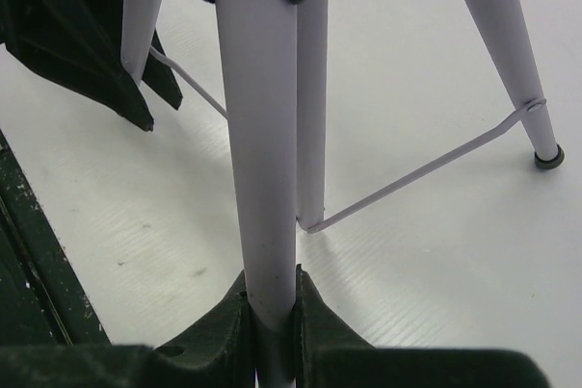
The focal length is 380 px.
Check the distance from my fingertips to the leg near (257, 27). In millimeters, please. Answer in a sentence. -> The leg near (257, 27) is 100 mm away.
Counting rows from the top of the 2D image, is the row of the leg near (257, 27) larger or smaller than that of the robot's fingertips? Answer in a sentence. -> The row number is smaller for the leg near (257, 27).
